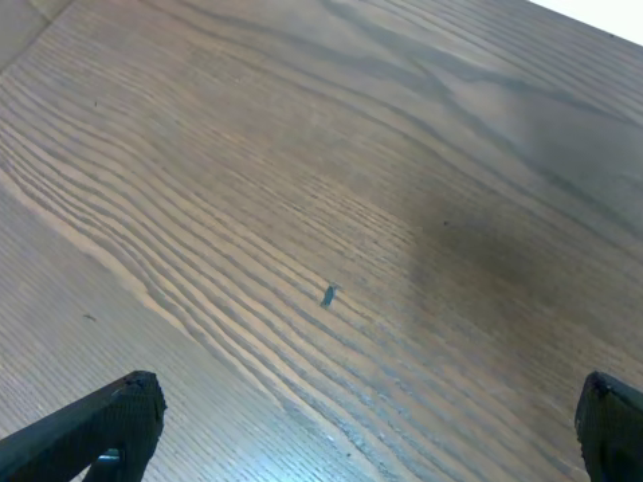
Report the depth value at the spot at pixel <347, 449>.
About 10.1 inches.
Report the depth value at the spot at pixel <494, 419>.
About 9.6 inches.
Report the depth value at the spot at pixel <406, 372>.
About 10.4 inches.
